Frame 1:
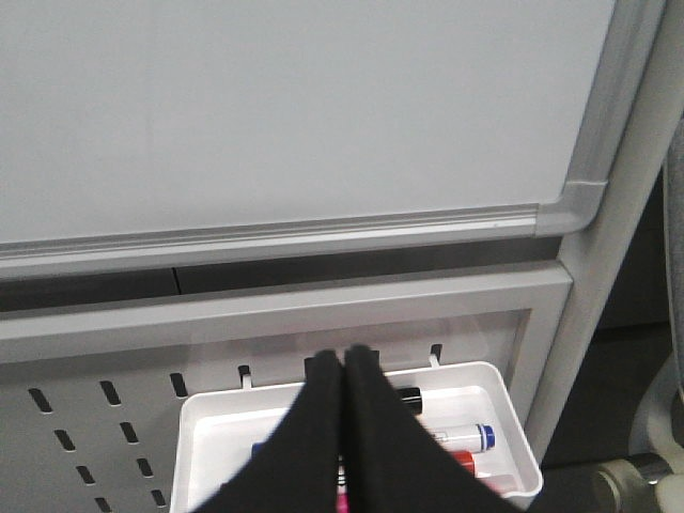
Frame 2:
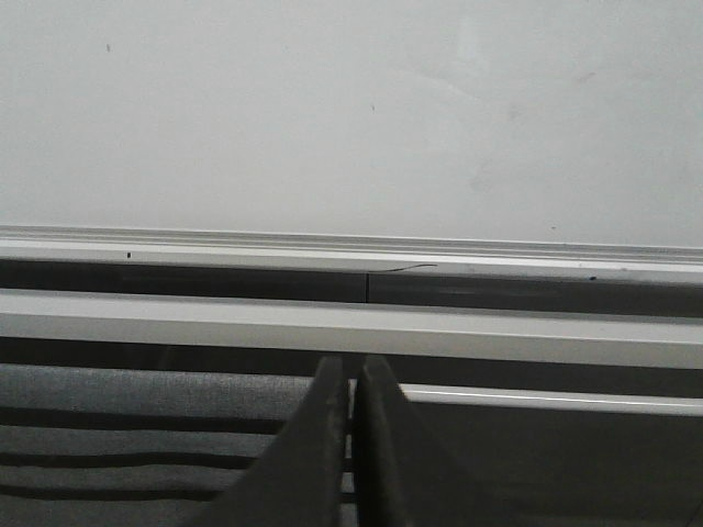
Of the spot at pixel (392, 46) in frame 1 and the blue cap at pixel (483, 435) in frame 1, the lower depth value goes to the spot at pixel (392, 46) in frame 1.
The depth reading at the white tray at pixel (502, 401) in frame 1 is 13 inches.
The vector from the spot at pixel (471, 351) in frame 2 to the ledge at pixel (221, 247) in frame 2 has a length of 6 inches.
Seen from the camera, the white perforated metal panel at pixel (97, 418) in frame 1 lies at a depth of 13 inches.
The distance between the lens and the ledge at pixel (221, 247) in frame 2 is 10 inches.
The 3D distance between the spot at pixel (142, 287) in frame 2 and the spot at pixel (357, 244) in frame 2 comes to 5 inches.
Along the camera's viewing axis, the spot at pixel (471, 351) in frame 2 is 11 inches out.
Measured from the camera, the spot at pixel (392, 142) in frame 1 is 9 inches away.
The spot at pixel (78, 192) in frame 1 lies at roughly 9 inches from the camera.
